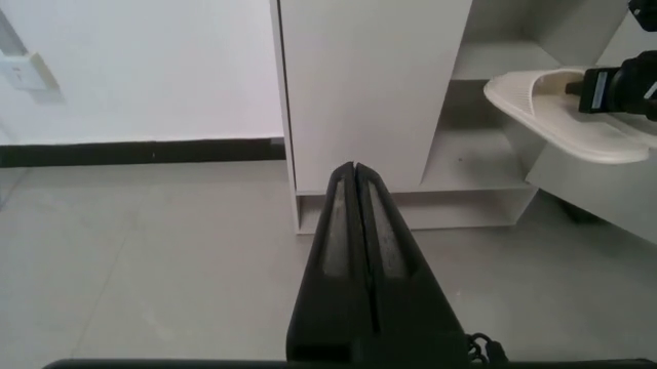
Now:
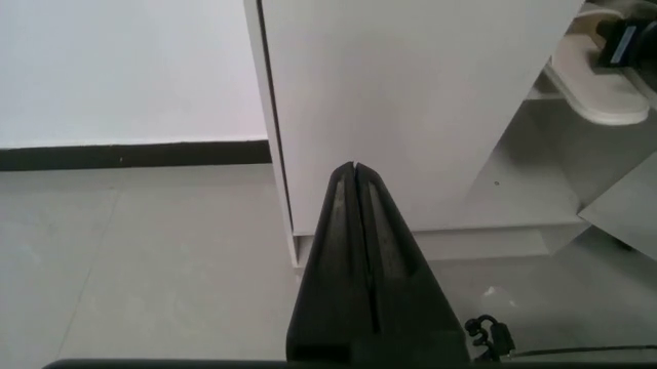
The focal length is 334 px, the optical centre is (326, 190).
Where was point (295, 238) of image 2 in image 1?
[298, 198]
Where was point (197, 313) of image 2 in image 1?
[217, 268]
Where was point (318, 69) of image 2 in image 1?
[317, 45]
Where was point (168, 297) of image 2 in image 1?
[193, 257]
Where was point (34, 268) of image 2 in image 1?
[81, 237]
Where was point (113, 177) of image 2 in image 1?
[146, 170]
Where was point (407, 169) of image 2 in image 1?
[381, 129]
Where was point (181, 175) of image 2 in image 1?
[203, 168]
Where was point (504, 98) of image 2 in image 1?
[440, 69]
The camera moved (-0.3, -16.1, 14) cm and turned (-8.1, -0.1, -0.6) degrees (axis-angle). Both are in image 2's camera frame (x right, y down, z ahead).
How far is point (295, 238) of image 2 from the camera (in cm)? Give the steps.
Match in image 1: (298, 198)
Lens distortion: small
Corrected for the turn = (298, 198) rotated by (8.1, 0.1, 0.6) degrees = (299, 150)
Shift in y = 150 - 238 = -88 px
Pixels from centre = 150 - 190 = -40 px
Depth = (focal length × move down - pixels from centre × move ahead) / shift = (334 × (-16.1) - (-40) × 14) / (-88) = (-5377.4 - (-560)) / (-88) = -4817.4 / (-88) = 54.7 cm
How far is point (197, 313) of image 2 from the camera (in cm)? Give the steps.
Match in image 1: (217, 268)
Lens distortion: small
Corrected for the turn = (217, 268) rotated by (8.1, 0.1, 0.6) degrees = (220, 218)
Shift in y = 218 - 313 = -95 px
Pixels from centre = 218 - 190 = 28 px
Depth = (focal length × move down - pixels from centre × move ahead) / shift = (334 × (-16.1) - 28 × 14) / (-95) = (-5377.4 - 392) / (-95) = -5769.4 / (-95) = 60.7 cm
